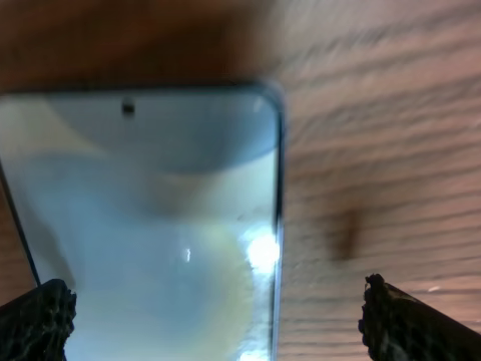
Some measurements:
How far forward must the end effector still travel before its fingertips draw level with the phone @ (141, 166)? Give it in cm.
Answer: about 1.2 centimetres
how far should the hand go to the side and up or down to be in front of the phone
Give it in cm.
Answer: left: 2.1 centimetres / up: 3.6 centimetres
